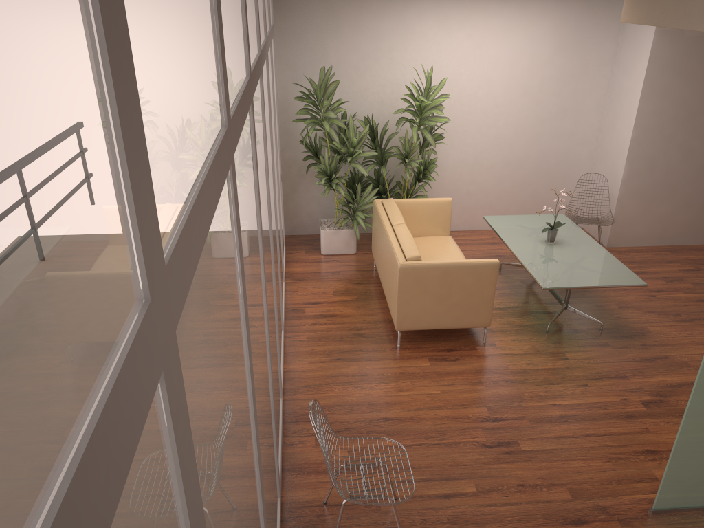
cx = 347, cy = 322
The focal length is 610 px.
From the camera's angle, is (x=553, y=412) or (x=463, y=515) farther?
(x=553, y=412)

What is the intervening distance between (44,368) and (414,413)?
13.9 feet

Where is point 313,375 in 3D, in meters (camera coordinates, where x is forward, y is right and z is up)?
(5.02, -0.29, -0.43)

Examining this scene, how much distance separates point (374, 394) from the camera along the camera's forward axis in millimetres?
4786

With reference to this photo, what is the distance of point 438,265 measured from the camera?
5.07 m

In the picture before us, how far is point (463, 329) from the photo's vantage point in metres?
5.69

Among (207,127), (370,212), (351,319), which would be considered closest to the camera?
(207,127)

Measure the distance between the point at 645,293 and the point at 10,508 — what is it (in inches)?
270

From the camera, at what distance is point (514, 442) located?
4288 mm

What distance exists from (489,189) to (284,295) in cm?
320

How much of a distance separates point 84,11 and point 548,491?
390cm

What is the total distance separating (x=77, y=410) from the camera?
19.5 inches

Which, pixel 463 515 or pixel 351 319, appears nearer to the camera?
pixel 463 515

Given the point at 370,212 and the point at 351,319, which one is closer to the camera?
the point at 351,319

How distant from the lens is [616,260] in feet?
18.8

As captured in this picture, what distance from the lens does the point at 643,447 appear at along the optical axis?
425 cm

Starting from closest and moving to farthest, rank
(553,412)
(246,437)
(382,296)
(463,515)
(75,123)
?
(75,123)
(246,437)
(463,515)
(553,412)
(382,296)

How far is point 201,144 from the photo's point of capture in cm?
120

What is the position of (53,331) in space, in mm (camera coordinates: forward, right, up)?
(453, -220, -6)

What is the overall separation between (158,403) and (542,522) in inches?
134

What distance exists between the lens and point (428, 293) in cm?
518

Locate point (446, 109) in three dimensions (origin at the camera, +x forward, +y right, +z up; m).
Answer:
(7.23, 1.18, 2.54)

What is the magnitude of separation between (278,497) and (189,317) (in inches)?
109
